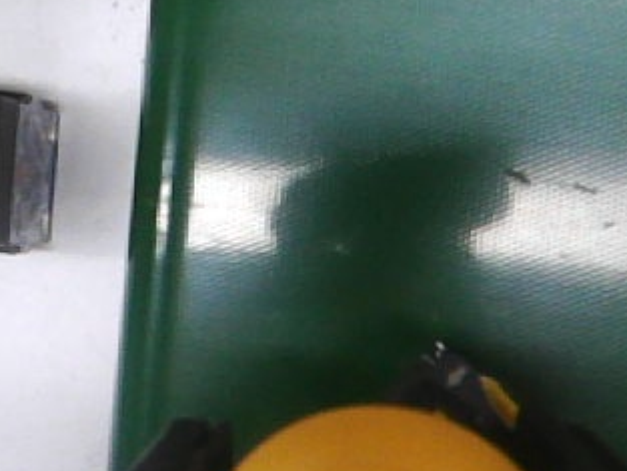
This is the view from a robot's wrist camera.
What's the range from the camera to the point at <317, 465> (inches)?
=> About 3.9in
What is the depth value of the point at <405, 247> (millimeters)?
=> About 168mm
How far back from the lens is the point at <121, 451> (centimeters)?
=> About 17.7cm
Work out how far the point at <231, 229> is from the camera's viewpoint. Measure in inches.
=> About 6.7in
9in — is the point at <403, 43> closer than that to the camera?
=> Yes
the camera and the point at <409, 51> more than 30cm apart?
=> No
